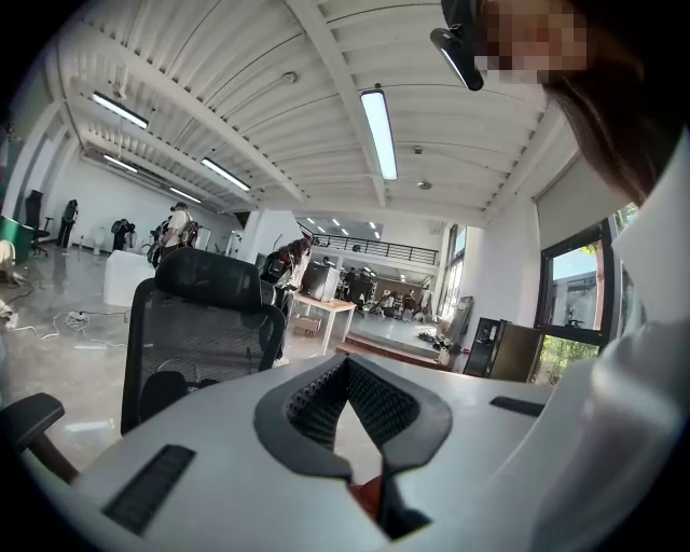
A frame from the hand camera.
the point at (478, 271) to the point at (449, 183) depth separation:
50 cm
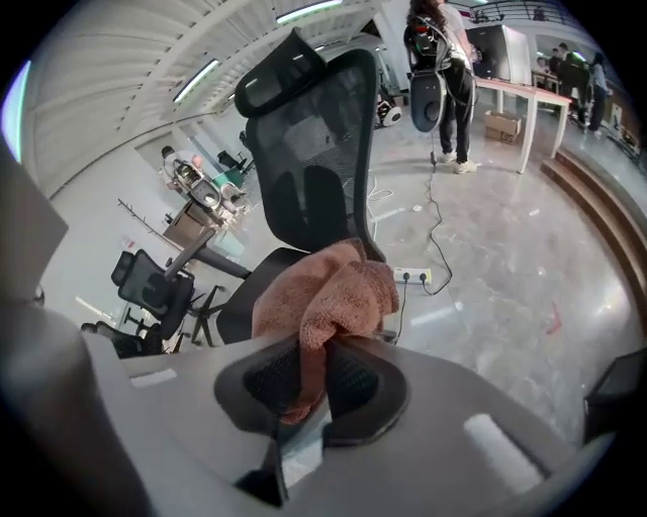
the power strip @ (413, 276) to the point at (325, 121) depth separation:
45 cm
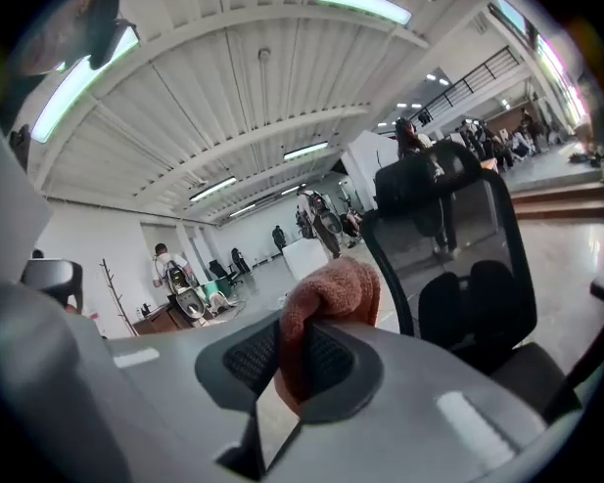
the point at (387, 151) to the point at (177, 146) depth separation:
249 cm
